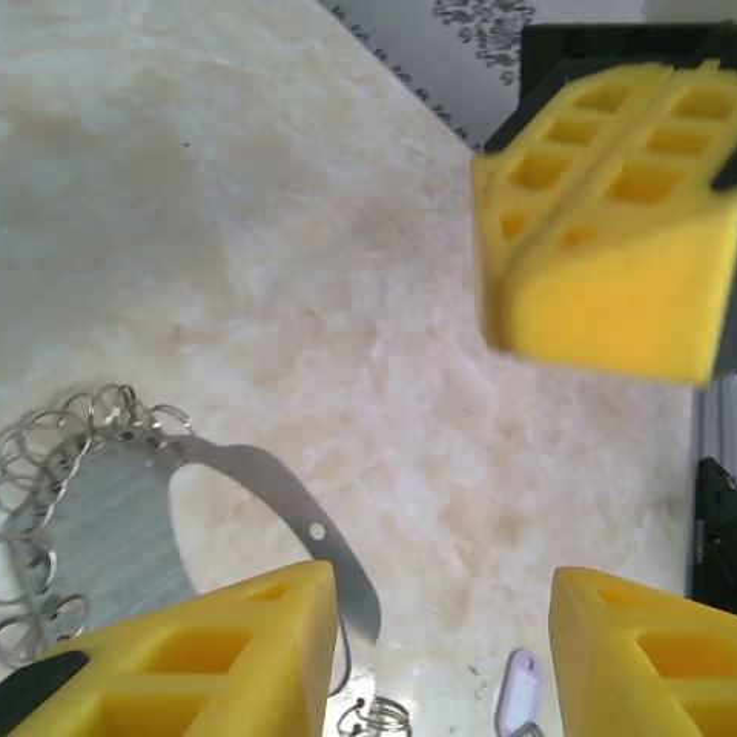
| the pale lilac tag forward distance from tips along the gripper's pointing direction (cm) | 13 |
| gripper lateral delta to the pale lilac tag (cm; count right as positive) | +4 |
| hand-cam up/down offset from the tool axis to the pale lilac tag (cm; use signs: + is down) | +20 |
